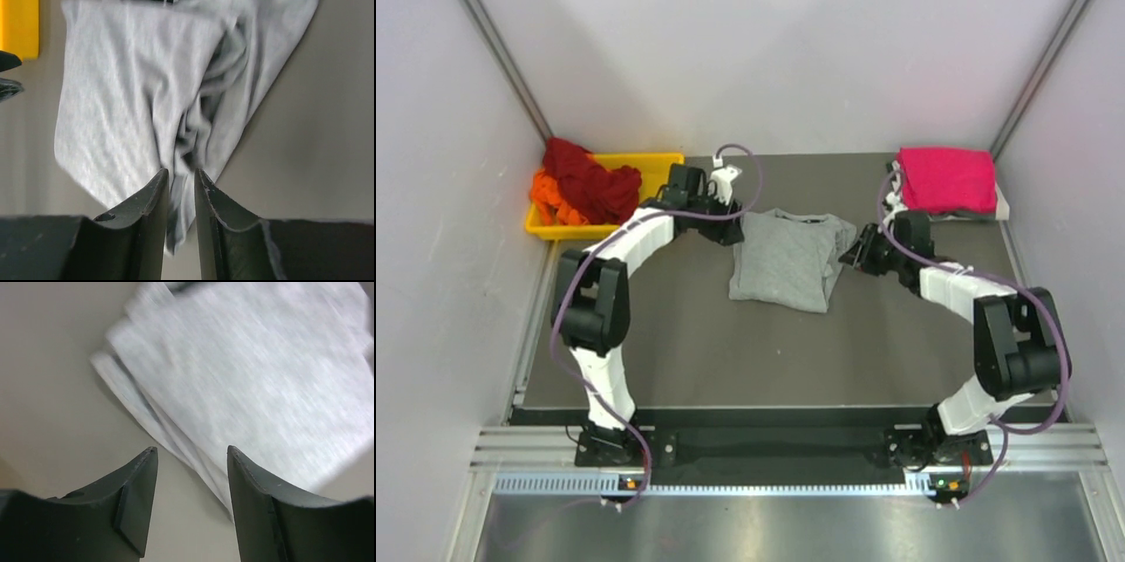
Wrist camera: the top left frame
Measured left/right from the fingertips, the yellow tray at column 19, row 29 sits 27.9 centimeters left.
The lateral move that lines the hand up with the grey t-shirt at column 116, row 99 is 6.7 centimeters left.
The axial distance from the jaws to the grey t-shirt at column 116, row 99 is 10.0 centimeters.
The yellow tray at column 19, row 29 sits 38.3 centimeters from the camera.
